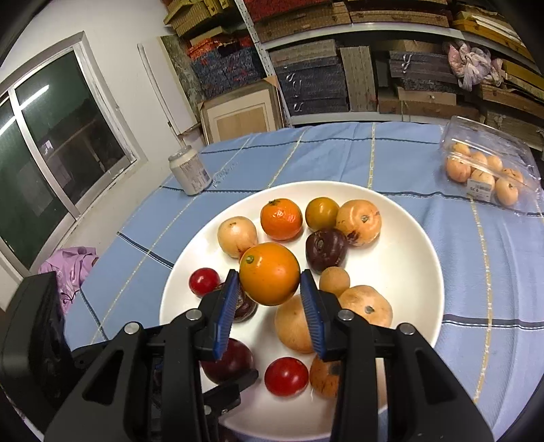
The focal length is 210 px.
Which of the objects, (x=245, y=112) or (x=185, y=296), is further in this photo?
(x=245, y=112)

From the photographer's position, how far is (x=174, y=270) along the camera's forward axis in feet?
0.69

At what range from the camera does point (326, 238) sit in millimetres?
177

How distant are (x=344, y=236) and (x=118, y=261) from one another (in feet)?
1.30

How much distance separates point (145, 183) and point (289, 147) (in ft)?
3.83

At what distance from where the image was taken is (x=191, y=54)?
1.11 m

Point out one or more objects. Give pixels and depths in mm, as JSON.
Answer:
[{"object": "smooth orange fruit", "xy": [270, 273], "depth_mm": 114}]

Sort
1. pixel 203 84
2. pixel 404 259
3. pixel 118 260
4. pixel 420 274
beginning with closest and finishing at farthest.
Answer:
pixel 420 274 < pixel 404 259 < pixel 118 260 < pixel 203 84

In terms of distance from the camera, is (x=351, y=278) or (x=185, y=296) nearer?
(x=351, y=278)

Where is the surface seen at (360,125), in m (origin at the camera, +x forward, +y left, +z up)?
(0.392, -0.202, 0.216)

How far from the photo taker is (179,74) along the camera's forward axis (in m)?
1.15

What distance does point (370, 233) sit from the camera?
0.17m

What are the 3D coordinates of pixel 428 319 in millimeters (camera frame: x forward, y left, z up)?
(101, -111, -66)

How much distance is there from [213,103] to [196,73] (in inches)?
14.11

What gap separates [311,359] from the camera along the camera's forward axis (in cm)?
13.4

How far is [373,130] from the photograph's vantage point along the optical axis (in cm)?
35.9

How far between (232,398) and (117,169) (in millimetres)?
1458

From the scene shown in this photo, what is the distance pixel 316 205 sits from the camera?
20.5cm
